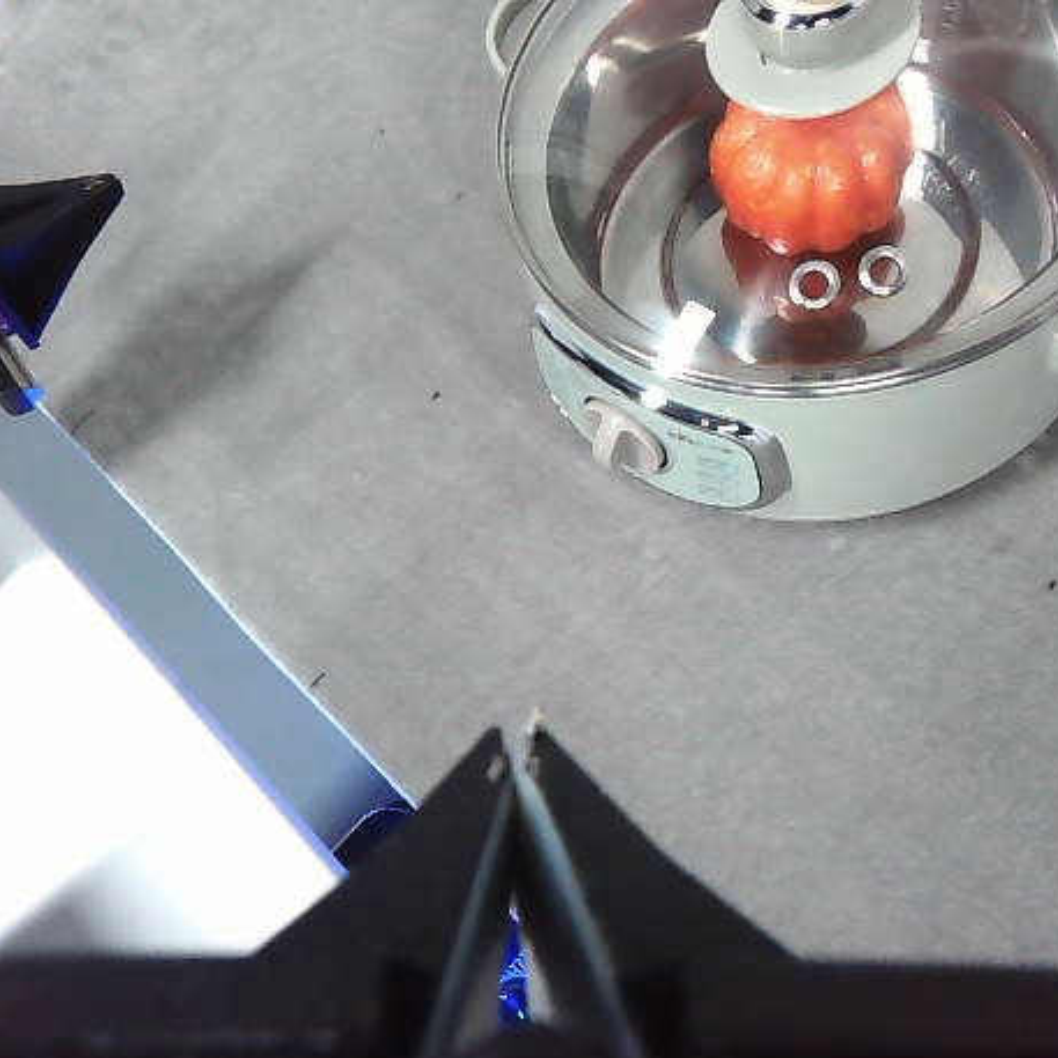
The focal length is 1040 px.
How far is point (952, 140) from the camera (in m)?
0.46
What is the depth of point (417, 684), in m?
0.49
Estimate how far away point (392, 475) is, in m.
0.53
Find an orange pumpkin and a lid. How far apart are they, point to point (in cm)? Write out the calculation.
Orange pumpkin: pixel (804, 184), depth ~ 39.4 cm
Lid: pixel (1045, 105), depth ~ 41.6 cm
Difference in the image plane ~ 10.9 cm
Depth difference = 41.6 - 39.4 = 2.2 cm
Total distance = sqrt(difference in the image plane**2 + depth difference**2) = sqrt(10.9**2 + 2.2**2) = 11.1 cm
